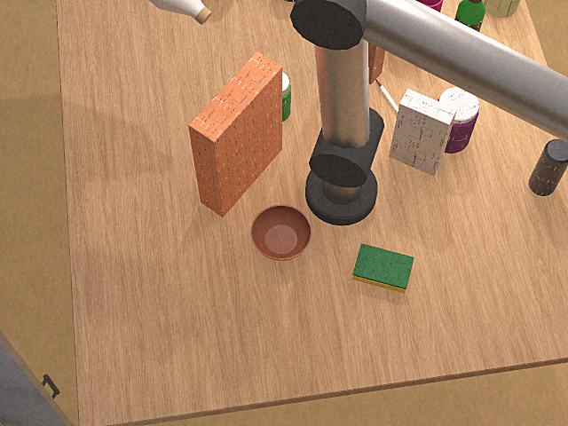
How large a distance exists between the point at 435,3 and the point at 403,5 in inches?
30.27

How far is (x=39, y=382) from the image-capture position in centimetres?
184.6

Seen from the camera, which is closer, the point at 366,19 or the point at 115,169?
the point at 366,19

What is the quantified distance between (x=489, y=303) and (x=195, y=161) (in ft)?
1.957

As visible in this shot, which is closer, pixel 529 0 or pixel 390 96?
pixel 390 96

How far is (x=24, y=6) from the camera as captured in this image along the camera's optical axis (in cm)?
312.4

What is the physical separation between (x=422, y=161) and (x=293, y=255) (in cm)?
31.6

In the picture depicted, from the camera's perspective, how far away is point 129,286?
1748 millimetres

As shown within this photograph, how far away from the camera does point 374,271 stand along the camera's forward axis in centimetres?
173.6

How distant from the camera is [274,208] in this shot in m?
1.786

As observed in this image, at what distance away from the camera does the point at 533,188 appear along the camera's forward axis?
1827mm

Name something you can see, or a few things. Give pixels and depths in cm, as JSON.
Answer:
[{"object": "box", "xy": [238, 133], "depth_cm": 163.2}, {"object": "sponge", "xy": [382, 268], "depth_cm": 173.9}]

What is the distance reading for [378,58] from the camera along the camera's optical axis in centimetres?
188.9

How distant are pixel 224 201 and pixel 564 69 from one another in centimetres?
166.5

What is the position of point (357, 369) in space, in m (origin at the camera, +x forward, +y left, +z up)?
(1.679, -0.130, -0.278)

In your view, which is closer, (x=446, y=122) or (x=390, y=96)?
(x=446, y=122)

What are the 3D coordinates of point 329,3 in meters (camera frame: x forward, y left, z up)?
(1.259, -0.061, 0.280)

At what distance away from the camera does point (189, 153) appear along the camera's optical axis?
6.157 ft
